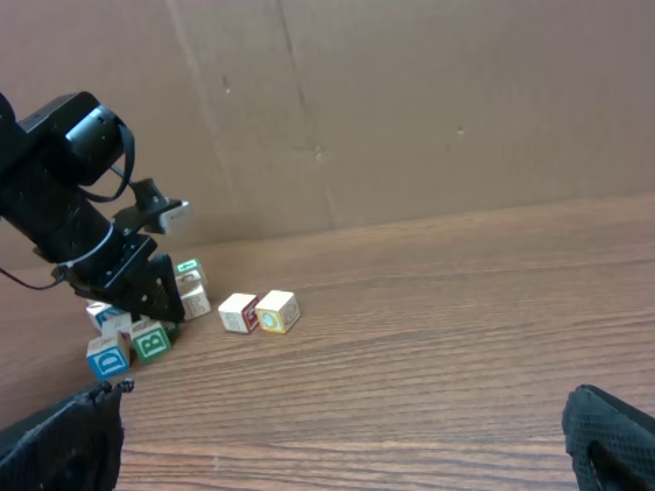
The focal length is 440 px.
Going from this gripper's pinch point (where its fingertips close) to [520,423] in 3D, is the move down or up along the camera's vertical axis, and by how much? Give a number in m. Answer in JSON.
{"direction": "down", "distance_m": 0.084}

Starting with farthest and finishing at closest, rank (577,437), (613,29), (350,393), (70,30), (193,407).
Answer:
(70,30) → (613,29) → (193,407) → (350,393) → (577,437)

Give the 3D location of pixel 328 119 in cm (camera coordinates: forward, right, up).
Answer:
(58.4, 0.2, 16.6)

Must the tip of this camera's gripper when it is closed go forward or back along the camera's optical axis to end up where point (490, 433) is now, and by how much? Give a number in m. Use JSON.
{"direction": "forward", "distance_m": 0.191}

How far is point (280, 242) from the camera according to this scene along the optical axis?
664mm

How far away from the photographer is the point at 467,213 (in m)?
0.604

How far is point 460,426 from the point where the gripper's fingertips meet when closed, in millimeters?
238

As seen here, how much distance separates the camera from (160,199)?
482mm

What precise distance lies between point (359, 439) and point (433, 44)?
44.0cm

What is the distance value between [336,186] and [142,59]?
308 millimetres

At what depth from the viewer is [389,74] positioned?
54.1cm

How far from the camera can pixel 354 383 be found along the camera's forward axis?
0.360 meters

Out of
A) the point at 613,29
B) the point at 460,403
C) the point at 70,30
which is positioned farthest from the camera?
the point at 70,30

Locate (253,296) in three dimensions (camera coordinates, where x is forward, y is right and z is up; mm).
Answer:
(462, -76, -53)

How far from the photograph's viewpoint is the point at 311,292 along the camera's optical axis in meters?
0.508

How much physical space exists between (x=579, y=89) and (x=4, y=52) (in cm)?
76.9

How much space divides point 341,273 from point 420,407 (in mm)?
233

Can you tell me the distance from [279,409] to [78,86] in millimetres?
554

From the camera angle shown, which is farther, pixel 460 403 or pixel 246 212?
pixel 246 212

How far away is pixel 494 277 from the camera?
0.446m

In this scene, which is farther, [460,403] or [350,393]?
[350,393]

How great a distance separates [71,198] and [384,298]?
304 mm

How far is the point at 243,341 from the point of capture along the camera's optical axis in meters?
0.453

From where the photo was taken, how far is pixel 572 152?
1.767 feet

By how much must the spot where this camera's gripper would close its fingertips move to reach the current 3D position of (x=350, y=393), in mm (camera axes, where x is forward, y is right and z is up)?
(257, 13, -83)

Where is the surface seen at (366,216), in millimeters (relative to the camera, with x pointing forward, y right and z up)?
(638, 57, 42)

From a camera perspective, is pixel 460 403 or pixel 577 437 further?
pixel 460 403
